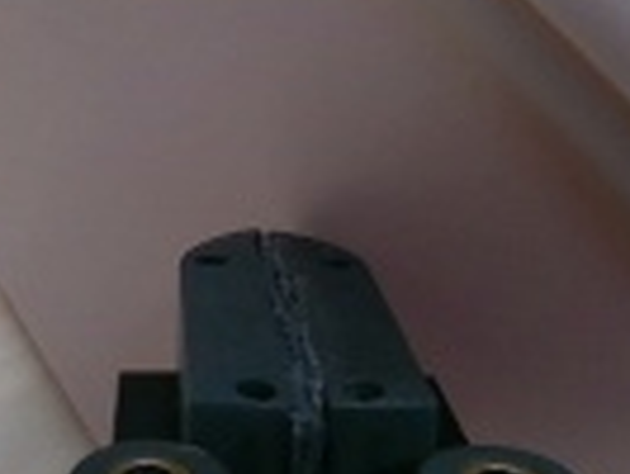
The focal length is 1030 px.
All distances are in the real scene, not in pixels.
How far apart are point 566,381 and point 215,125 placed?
0.05m

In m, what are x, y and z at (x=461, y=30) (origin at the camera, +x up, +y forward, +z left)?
(0.016, 0.083, -0.011)

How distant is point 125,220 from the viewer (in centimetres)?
14.9

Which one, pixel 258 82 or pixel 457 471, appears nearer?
pixel 457 471

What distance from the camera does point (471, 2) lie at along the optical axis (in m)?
0.08

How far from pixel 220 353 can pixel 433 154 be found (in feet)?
0.08

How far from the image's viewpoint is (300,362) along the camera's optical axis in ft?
0.28

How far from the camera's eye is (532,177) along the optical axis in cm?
8.3

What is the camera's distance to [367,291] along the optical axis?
0.10 meters

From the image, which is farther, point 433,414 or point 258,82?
point 258,82

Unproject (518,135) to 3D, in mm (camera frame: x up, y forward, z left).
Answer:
(8, 82, -15)

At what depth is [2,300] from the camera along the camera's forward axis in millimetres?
192

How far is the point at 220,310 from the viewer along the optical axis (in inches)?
3.65

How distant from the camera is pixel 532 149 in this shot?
82 millimetres

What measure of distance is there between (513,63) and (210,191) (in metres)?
0.05

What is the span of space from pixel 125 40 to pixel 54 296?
0.211 feet

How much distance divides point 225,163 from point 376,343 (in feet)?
0.12

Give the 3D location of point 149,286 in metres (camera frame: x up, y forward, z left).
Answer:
(-0.007, 0.150, 0.025)

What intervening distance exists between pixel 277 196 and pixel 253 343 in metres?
0.03

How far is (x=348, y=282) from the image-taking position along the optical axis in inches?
3.80
